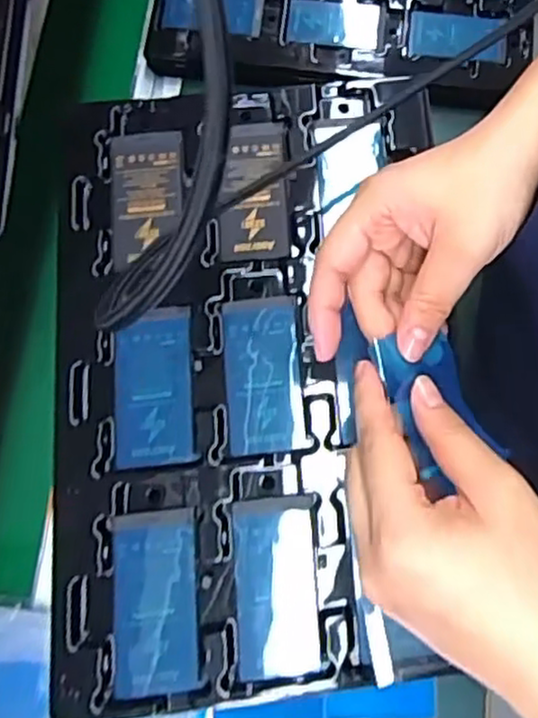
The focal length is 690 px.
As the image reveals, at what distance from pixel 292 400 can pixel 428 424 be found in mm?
117

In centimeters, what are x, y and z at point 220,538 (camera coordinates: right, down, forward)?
(-2.2, 8.7, 40.6)

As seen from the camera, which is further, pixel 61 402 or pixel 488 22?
pixel 488 22

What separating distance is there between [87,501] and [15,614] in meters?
0.203

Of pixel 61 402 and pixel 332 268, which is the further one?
pixel 61 402

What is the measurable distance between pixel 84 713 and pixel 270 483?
0.437 ft

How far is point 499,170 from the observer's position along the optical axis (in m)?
0.284

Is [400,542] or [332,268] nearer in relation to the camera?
[400,542]

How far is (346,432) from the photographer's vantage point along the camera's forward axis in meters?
0.403

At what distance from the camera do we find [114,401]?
41.5 cm

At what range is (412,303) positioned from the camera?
0.302m

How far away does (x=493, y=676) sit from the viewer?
0.276 metres

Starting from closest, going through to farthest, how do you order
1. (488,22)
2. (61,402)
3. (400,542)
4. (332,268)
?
1. (400,542)
2. (332,268)
3. (61,402)
4. (488,22)

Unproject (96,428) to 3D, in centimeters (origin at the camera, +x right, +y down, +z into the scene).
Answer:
(-8.9, 3.1, 41.1)

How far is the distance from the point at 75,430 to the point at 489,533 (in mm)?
235

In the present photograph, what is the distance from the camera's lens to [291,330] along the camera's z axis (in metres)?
0.408

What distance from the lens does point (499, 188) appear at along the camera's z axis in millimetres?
285

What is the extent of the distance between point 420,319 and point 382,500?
0.251 ft

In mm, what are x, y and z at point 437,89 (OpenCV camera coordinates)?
(139, -222, 528)

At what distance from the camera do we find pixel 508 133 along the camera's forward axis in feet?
0.936

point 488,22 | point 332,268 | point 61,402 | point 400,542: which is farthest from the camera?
point 488,22

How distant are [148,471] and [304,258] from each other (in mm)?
140

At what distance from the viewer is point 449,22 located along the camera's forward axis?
52.2cm
